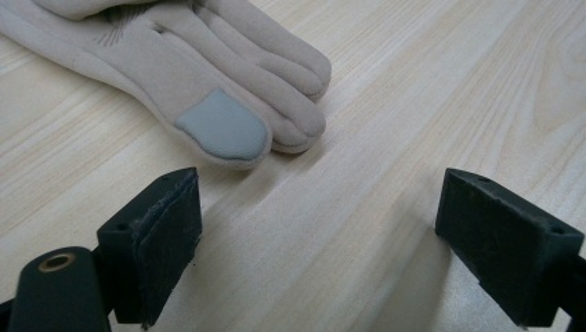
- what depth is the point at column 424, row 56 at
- approximately 14.4 centimeters
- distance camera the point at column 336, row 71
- approximately 13.9 centimeters
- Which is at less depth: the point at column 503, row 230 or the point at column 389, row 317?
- the point at column 503, row 230
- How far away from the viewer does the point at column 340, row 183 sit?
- approximately 11.4 centimeters
